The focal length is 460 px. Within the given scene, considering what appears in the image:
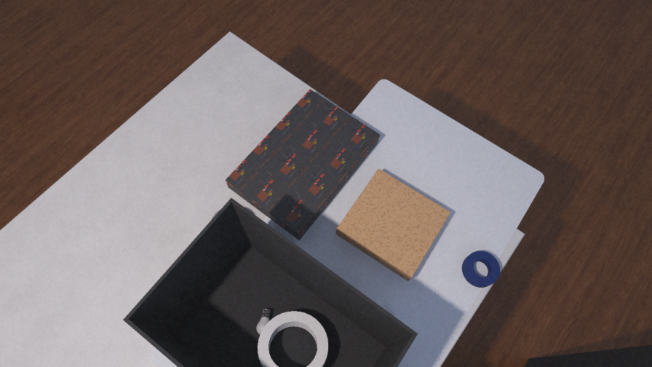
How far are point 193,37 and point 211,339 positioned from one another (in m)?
1.375

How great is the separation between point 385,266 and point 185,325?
356 millimetres

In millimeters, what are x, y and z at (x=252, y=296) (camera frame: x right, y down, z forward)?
(-126, 193, 783)

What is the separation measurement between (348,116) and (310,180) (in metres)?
0.157

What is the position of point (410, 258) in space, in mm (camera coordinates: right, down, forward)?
(145, 129, 786)

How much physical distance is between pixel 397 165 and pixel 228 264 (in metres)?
0.374

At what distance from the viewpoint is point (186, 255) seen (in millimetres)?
595

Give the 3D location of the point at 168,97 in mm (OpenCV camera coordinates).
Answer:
(-326, -177, 942)

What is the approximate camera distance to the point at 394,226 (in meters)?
0.808

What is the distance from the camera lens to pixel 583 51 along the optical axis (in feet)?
6.015

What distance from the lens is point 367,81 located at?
68.42 inches

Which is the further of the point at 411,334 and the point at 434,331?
the point at 434,331

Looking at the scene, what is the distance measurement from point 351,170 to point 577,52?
146.2cm

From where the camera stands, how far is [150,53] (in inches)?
69.17

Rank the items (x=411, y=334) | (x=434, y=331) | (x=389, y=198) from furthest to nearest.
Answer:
(x=389, y=198) → (x=434, y=331) → (x=411, y=334)

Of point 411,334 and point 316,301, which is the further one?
point 316,301

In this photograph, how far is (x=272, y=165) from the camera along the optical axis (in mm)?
847

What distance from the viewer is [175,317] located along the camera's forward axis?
0.700m

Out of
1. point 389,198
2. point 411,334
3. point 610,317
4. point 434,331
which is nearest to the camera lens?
point 411,334

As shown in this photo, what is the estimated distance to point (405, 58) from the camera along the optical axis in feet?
5.868

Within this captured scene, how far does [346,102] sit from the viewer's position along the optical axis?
169.8 centimetres

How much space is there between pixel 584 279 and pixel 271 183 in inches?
45.75

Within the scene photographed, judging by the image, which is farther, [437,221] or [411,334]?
[437,221]
